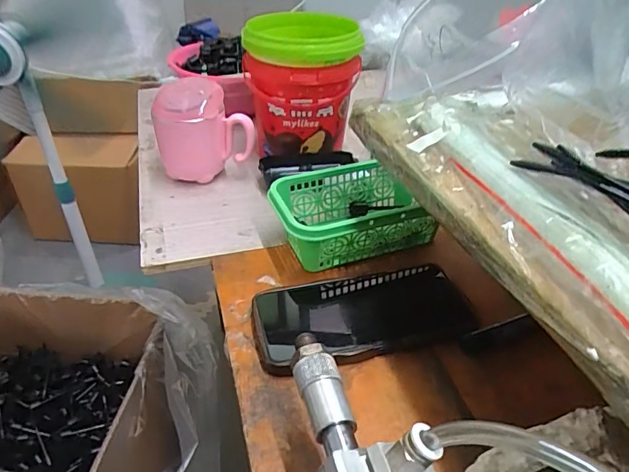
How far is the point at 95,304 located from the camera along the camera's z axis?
75.7cm

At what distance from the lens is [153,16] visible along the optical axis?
143.7 centimetres

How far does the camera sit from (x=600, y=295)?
0.185 metres

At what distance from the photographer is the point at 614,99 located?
0.961 ft

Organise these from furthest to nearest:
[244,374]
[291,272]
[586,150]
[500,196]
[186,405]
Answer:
[186,405], [291,272], [244,374], [586,150], [500,196]

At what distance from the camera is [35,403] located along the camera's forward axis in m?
0.728

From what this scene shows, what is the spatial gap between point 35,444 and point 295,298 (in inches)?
21.92

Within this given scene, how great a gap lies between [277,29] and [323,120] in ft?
0.455

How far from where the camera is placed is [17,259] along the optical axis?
1.555 meters

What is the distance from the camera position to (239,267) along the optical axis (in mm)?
422

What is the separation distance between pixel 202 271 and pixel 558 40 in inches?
50.06

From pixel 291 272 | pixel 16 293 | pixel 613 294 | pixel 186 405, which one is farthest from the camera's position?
pixel 16 293

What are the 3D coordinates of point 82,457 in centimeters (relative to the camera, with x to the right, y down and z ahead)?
(-36.0, 34.4, 71.0)

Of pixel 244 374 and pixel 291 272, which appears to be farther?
pixel 291 272

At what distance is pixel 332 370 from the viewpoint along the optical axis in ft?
0.805

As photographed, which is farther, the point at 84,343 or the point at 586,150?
the point at 84,343

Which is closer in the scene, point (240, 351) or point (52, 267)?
point (240, 351)

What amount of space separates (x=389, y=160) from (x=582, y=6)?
0.131 m

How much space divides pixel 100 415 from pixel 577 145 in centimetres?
77.1

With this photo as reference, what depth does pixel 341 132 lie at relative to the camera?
1.849 ft

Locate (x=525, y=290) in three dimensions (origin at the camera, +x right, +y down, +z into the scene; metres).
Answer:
(0.092, 0.024, 0.208)

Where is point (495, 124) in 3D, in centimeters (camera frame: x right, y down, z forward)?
(12.3, -7.6, 32.7)

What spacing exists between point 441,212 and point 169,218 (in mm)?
313
